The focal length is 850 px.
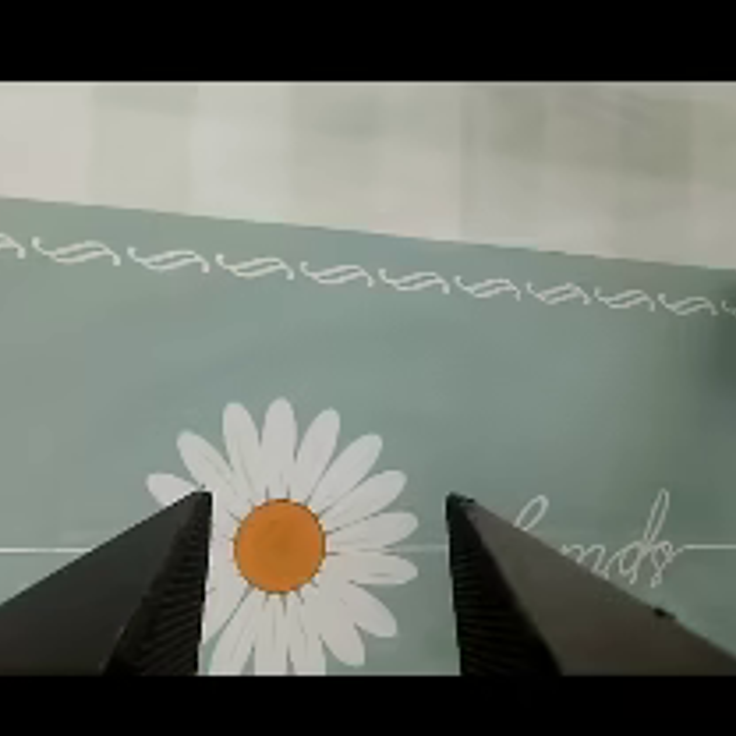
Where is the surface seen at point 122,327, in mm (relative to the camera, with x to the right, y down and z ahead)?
(-95, -16, 328)

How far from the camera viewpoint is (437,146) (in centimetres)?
37.1

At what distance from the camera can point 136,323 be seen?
1.082 feet

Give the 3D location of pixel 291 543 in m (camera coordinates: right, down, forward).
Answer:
(-0.031, 0.072, 0.346)

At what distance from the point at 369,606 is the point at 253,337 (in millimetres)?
123

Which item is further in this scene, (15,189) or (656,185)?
(656,185)

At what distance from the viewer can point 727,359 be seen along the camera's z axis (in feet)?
1.359

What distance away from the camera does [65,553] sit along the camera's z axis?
1.048 feet

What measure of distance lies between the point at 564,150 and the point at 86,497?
0.837 feet

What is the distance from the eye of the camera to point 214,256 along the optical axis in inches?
13.39

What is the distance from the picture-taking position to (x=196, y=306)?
337 millimetres

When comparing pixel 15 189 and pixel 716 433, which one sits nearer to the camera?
pixel 15 189

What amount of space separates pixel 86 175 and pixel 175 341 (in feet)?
0.236

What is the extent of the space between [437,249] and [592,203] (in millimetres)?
80

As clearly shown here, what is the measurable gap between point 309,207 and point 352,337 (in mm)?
57

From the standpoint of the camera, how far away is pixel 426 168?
36.9 cm

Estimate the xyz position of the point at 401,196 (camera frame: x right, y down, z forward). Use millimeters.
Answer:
(14, -73, 365)

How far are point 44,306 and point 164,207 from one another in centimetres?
6.0

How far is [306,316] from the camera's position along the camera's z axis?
35.1 centimetres

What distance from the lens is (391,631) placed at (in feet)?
1.171
